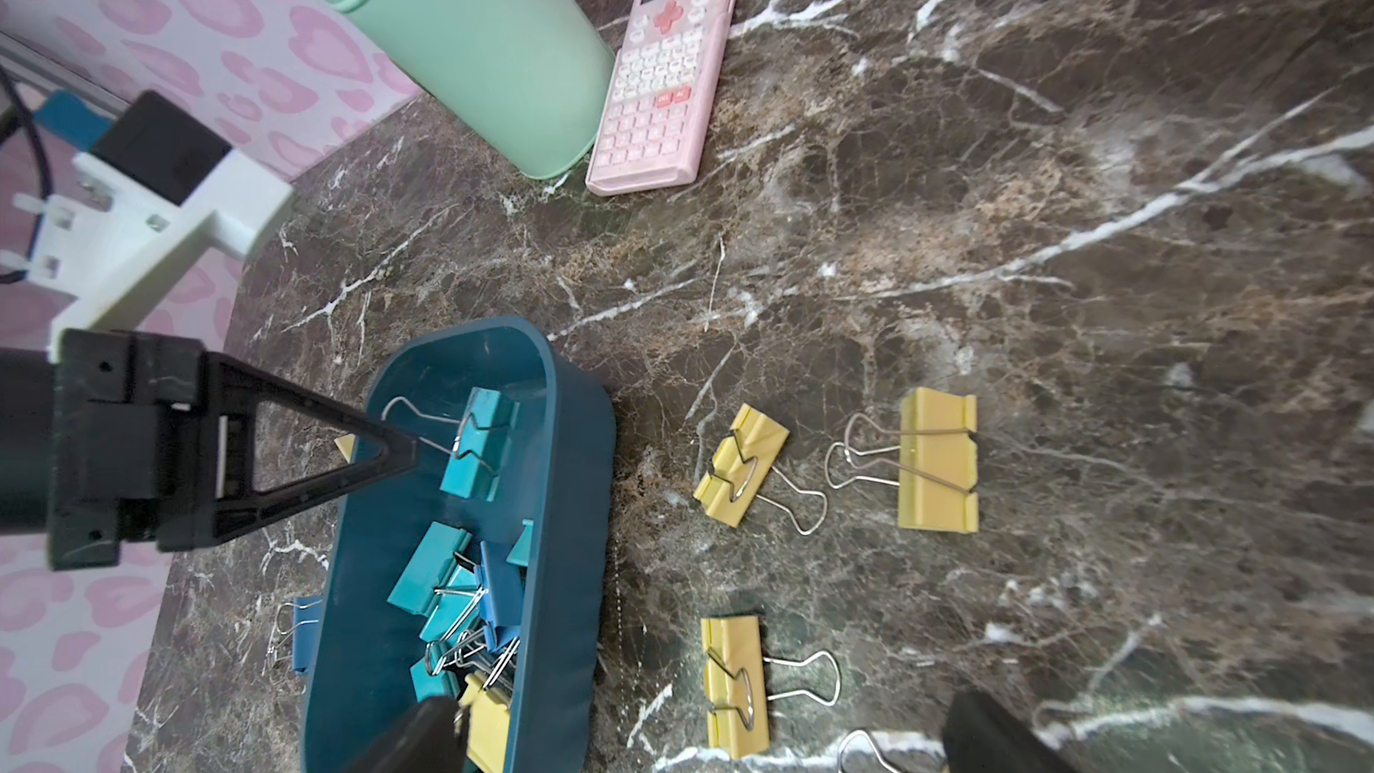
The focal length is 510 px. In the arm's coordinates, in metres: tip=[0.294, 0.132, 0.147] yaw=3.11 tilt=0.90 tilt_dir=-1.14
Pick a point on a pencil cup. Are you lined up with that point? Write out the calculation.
Pencil cup: pixel (488, 69)
Where the gripper would land if lowered vertically: (861, 665)
Offset right in the picture ≈ -0.168 m
Offset up in the picture ≈ 0.304 m
Picture right, in the arm's axes = (cos(yaw), sin(yaw)) = (cos(3.11), sin(3.11)) = (-1.000, 0.032)
Picture up, in the arm's axes = (-sin(yaw), cos(yaw)) = (-0.032, -1.000)
Move = offset right × picture right + offset up × picture up = -0.168 × (-1.000, 0.032) + 0.304 × (-0.032, -1.000) = (0.158, -0.309) m
Target = tip + move = (0.294, 0.132) + (0.158, -0.309) = (0.452, -0.177) m
Distance to move = √(0.158² + (-0.309)²) = 0.347 m
Lined up (within 0.02 m)? 0.347 ≥ 0.02, so no
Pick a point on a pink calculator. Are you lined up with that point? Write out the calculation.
Pink calculator: pixel (659, 95)
Where the gripper would land if lowered vertically: (861, 665)
Offset right in the picture ≈ -0.086 m
Offset up in the picture ≈ 0.299 m
Picture right, in the arm's axes = (cos(yaw), sin(yaw)) = (cos(3.11), sin(3.11)) = (-1.000, 0.032)
Picture up, in the arm's axes = (-sin(yaw), cos(yaw)) = (-0.032, -1.000)
Move = offset right × picture right + offset up × picture up = -0.086 × (-1.000, 0.032) + 0.299 × (-0.032, -1.000) = (0.076, -0.302) m
Target = tip + move = (0.294, 0.132) + (0.076, -0.302) = (0.370, -0.170) m
Distance to move = √(0.076² + (-0.302)²) = 0.311 m
Lined up (within 0.02 m)? 0.311 ≥ 0.02, so no
